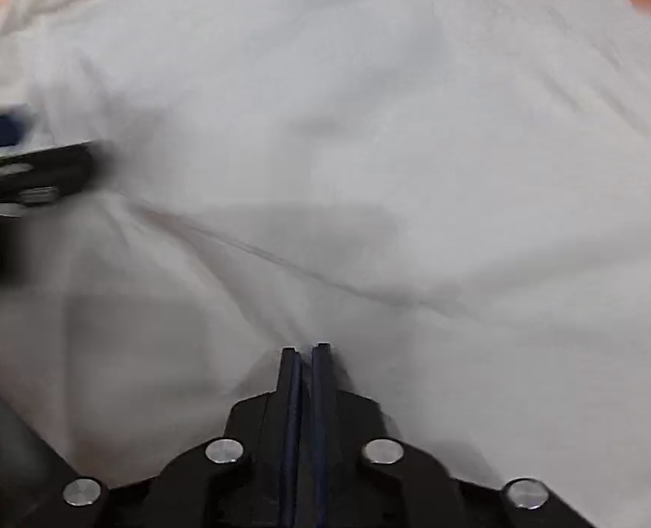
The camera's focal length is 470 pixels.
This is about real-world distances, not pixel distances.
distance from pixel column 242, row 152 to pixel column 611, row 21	228 mm
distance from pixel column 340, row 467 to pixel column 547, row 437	65 mm
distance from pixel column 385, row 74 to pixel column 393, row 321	107 mm
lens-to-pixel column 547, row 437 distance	109 mm
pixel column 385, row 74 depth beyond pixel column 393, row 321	49 mm
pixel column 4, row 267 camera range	129 mm
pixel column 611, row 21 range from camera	208 mm
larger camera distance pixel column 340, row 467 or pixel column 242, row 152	pixel column 242, row 152
